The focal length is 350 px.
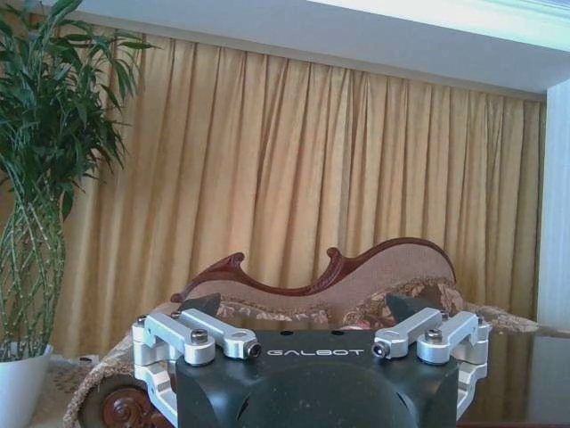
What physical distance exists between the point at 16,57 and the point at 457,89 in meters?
2.975

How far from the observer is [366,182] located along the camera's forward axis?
8.922 ft

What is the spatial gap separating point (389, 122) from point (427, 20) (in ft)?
3.010

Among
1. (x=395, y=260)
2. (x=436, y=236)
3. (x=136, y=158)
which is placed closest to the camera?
(x=395, y=260)

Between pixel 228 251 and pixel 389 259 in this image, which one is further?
pixel 228 251

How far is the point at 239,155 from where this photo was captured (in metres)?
2.575

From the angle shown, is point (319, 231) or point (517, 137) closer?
point (319, 231)

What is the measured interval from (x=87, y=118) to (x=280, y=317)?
1.336 metres

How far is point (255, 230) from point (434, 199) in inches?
57.14

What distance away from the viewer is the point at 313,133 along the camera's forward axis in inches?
104.99

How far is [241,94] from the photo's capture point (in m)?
2.597

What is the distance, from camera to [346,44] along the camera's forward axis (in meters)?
2.285

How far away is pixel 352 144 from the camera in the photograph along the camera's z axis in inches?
107.75

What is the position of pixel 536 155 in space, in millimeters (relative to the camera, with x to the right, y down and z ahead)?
(2124, -536, 2955)

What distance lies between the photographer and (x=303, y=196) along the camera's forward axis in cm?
263.4

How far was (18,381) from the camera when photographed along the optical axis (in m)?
1.619

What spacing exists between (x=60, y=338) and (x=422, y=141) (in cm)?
300.6

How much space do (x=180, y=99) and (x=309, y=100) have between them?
95.3cm

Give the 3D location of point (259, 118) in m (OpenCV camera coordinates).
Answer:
(-0.197, -0.739, 2.577)

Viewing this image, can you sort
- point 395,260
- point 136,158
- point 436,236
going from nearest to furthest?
point 395,260, point 136,158, point 436,236

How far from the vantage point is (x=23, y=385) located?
1642mm

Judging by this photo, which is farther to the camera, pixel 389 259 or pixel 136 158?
pixel 136 158

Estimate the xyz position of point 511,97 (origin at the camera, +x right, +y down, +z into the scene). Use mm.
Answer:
(1918, -1031, 2964)
